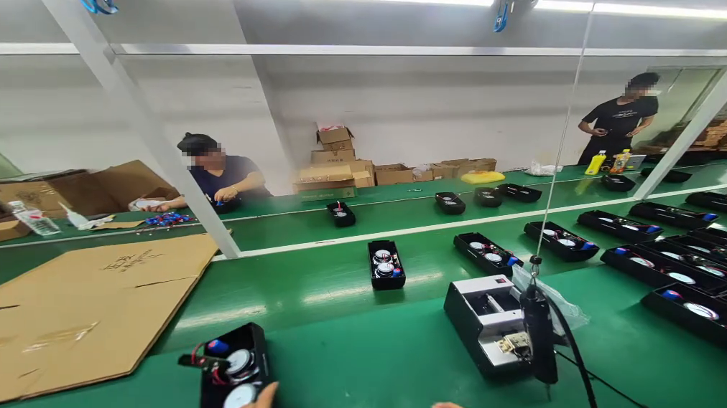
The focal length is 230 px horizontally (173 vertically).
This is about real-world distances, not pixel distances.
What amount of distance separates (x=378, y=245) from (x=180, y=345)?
595 millimetres

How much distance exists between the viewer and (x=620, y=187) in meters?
1.28

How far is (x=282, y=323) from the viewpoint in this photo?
1.829 ft

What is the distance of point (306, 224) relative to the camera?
1179mm

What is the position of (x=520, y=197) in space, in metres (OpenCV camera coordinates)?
(0.876, -0.052, 1.209)

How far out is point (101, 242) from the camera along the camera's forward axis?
1173 mm

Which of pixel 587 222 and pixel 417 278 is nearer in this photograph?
pixel 417 278

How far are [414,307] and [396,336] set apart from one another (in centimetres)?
10.3

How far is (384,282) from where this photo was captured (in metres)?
0.61

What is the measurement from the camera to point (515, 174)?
1742 mm

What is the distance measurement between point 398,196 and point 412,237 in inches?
21.53

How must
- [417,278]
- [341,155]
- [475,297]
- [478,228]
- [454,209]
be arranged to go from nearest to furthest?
[475,297]
[417,278]
[478,228]
[454,209]
[341,155]

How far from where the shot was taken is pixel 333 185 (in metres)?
1.33

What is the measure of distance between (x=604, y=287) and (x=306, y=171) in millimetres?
1606

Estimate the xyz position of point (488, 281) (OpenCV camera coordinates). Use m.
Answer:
(0.269, 0.220, 0.450)

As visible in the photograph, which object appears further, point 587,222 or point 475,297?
point 587,222

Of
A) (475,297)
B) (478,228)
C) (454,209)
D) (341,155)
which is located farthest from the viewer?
(341,155)

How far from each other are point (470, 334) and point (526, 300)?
6.74 inches

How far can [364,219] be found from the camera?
1.12 m

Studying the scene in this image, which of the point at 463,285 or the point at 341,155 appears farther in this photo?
the point at 341,155

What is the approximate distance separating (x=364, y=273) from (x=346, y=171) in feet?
3.35

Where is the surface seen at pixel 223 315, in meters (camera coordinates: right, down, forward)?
(-0.383, 0.408, 0.611)

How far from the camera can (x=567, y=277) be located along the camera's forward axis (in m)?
0.63
